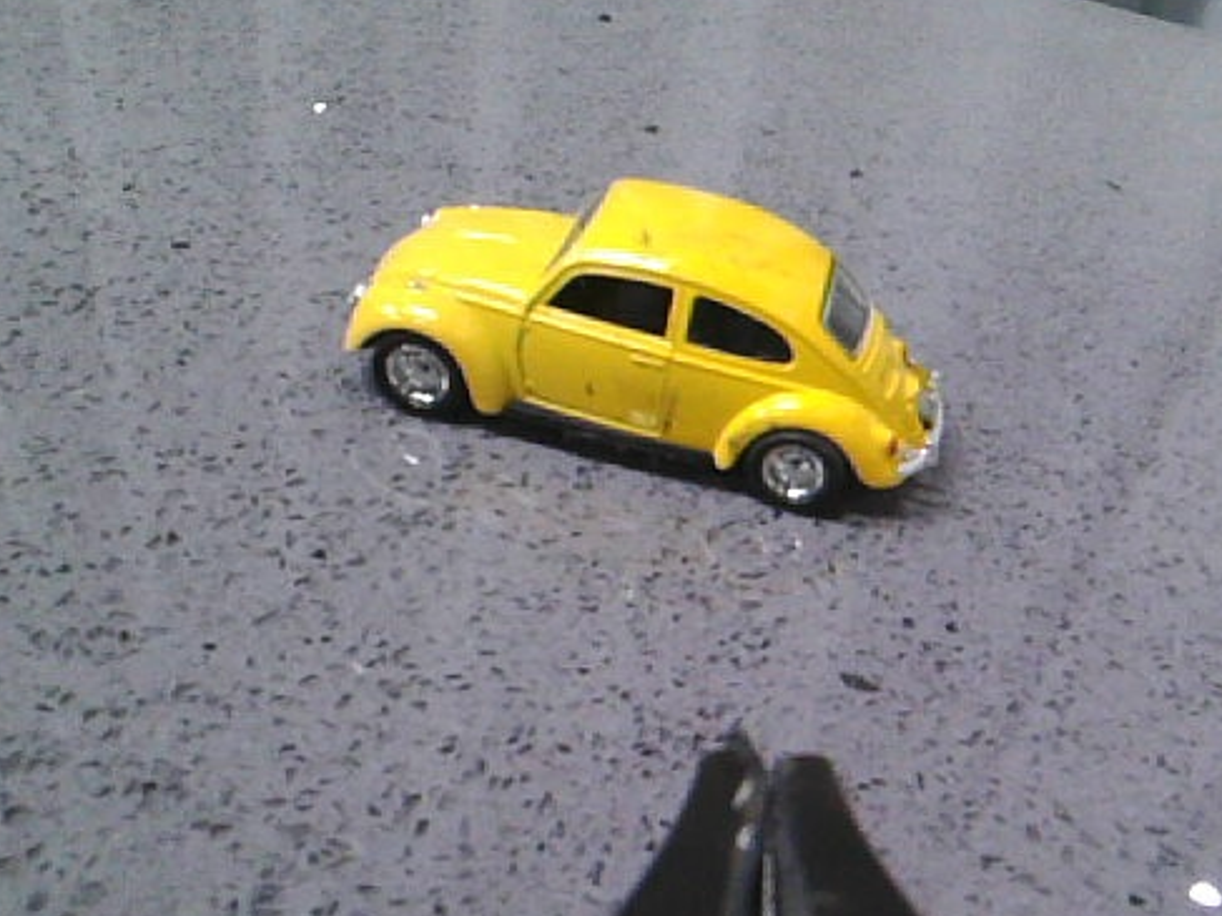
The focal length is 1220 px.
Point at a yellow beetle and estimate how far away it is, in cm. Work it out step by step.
Position in the image: (681, 317)
Edges: (384, 258), (939, 398)
Size in pixels = √((939 − 384)² + (398 − 258)²) = 572 px
Actual size ≈ 10.4 cm
Distance = focal length × actual size / size in pixels = 1220 × 10.4 / 572 = 22.2 cm
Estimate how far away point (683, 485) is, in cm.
22.2
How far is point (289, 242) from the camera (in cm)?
26.0
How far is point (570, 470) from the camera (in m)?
0.218
